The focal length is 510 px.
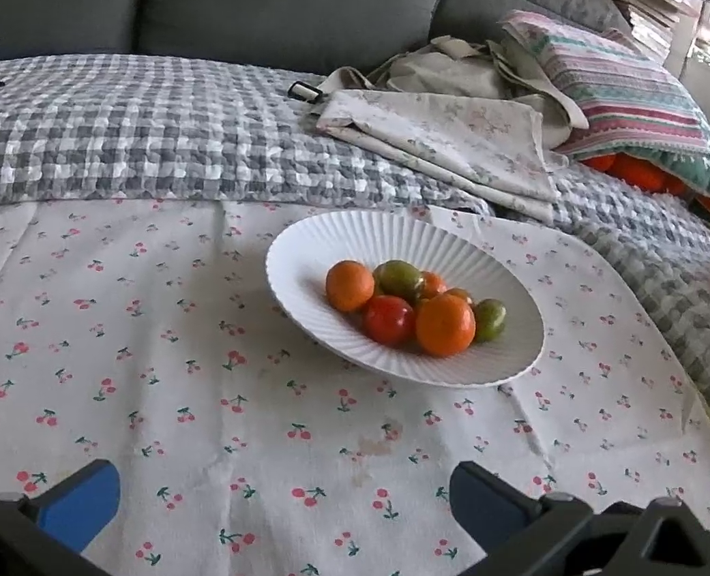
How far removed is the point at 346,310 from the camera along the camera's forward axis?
1.174 ft

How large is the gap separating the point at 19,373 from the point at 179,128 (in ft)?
1.061

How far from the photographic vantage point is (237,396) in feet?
0.991

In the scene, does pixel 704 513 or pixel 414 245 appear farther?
pixel 414 245

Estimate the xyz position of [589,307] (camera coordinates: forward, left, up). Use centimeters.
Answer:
(46.0, -23.0, -1.4)

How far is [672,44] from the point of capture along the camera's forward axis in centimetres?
123.3

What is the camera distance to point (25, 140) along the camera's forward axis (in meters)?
0.437

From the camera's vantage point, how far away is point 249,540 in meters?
0.224

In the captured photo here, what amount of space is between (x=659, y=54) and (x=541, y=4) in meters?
0.445

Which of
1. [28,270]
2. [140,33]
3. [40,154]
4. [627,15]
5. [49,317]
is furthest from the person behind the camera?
[627,15]

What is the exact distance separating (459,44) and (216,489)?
876 mm

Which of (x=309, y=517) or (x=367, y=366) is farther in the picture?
(x=367, y=366)

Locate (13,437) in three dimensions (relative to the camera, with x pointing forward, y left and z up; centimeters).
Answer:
(23.3, 19.4, -8.2)

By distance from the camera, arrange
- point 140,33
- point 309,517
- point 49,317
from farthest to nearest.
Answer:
point 140,33
point 49,317
point 309,517

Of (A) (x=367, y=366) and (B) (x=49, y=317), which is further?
(B) (x=49, y=317)

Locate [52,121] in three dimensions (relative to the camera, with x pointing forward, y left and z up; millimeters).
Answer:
(460, 318, 191)

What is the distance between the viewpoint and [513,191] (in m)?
0.593

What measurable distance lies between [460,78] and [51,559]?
0.838m

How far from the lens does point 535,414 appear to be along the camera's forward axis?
346mm

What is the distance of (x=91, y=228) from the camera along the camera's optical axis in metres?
0.421

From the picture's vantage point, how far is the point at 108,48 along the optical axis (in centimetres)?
82.5

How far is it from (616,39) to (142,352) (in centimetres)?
101.6

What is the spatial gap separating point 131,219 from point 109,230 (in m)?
0.027
